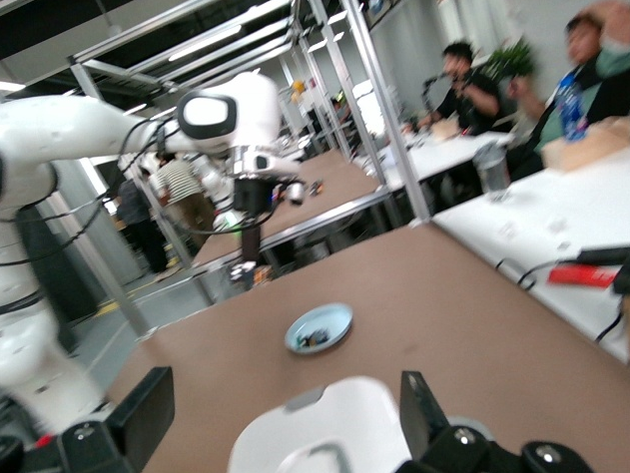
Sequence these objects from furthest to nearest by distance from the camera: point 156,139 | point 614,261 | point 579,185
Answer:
point 579,185 > point 614,261 > point 156,139

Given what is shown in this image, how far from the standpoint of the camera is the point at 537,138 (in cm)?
212.9

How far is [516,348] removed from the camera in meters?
0.70

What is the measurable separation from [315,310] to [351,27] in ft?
2.94

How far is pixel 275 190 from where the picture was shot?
2.062 feet

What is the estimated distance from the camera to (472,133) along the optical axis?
8.320 ft

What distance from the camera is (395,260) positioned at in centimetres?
122.3

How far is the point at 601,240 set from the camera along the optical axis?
88.2 centimetres

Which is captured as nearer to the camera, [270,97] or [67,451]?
[67,451]

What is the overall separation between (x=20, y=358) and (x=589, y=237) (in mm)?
1228

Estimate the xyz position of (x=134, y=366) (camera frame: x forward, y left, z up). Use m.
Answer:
(1.291, 0.608, -0.439)

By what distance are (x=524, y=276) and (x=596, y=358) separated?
0.28 m

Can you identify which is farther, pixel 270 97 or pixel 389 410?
pixel 270 97

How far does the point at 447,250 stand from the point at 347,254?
39.3cm

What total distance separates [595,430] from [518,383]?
0.407ft

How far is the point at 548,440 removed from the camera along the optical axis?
0.53 m

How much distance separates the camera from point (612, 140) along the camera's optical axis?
1.29m

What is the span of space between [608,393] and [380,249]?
833 millimetres

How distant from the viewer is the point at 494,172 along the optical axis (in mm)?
1299

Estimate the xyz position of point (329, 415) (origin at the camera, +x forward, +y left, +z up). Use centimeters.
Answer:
(54.4, -2.1, -25.4)

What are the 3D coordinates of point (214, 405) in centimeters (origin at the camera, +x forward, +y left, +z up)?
(91.4, 24.0, -40.3)

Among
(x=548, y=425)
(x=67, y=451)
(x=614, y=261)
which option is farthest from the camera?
(x=614, y=261)
